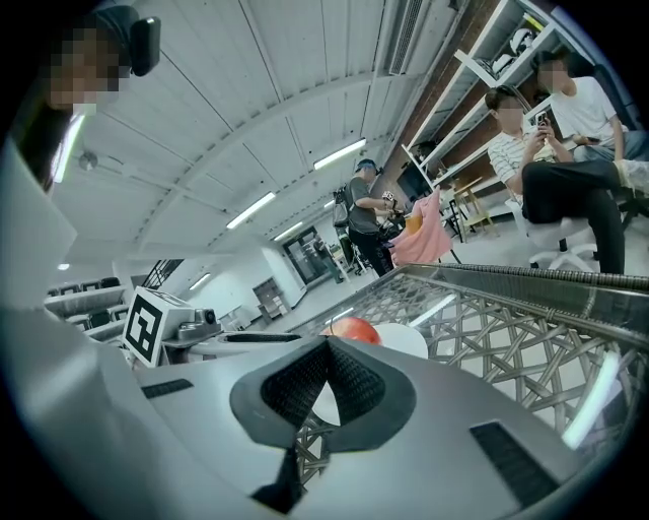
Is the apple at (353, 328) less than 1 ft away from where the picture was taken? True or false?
True.
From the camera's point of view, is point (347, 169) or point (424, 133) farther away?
Point (347, 169).
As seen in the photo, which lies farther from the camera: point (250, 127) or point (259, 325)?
Point (259, 325).
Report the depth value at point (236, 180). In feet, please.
7.8 ft.
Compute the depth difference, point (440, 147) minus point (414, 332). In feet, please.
5.2 ft.
